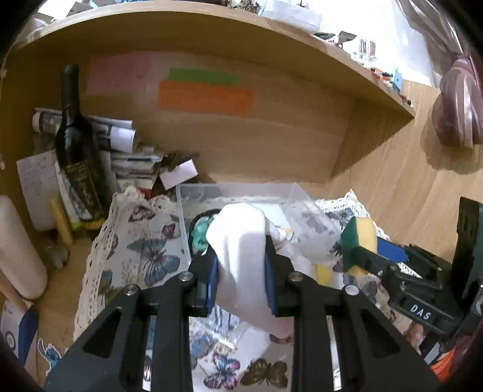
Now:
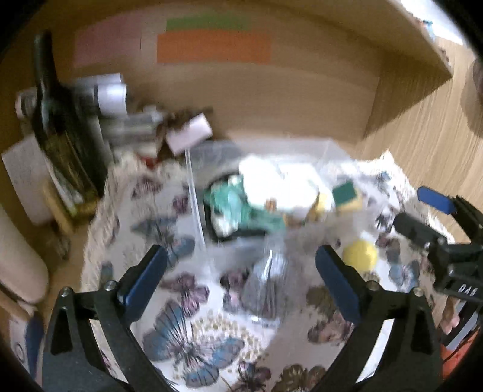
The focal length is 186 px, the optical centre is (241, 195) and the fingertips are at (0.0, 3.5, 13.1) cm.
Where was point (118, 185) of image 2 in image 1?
[119, 209]
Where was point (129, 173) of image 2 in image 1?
[130, 201]
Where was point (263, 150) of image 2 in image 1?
[238, 191]
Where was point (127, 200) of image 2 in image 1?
[125, 222]
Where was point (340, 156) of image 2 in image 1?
[305, 197]
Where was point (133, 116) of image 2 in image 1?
[136, 154]
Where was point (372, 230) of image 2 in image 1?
[330, 257]
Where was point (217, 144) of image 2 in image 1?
[201, 184]
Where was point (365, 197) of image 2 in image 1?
[326, 230]
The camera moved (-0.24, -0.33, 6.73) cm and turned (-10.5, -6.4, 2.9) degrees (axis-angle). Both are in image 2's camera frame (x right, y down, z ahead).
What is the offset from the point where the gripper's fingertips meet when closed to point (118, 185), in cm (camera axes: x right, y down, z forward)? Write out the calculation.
Same point in image 1: (119, 209)
Lens distortion: too large to triangulate
Depth by eye ≈ 22.4 cm
Right of the camera ≈ -17.6 cm
Down from the camera ≈ -1.4 cm
Offset = (right, down, depth) − fingertips = (-17.6, -1.4, 22.4) − (0.0, 3.5, 13.1) = (-17.6, -4.9, 9.3) cm
Between the fingers? no
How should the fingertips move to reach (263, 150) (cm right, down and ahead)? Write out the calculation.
Same point in image 1: (238, 191)
Lens distortion: small
Without the rotation = (238, 191) rotated by (10.5, 6.4, -2.9) degrees = (258, 156)
Disparity in y = 156 − 150 = 6 px, too small to triangulate
Depth by eye ≈ 28.3 cm
Right of the camera ≈ 3.4 cm
Down from the camera ≈ -7.0 cm
Offset = (right, down, depth) − fingertips = (3.4, -7.0, 28.3) − (0.0, 3.5, 13.1) = (3.4, -10.5, 15.2) cm
Between the fingers? no
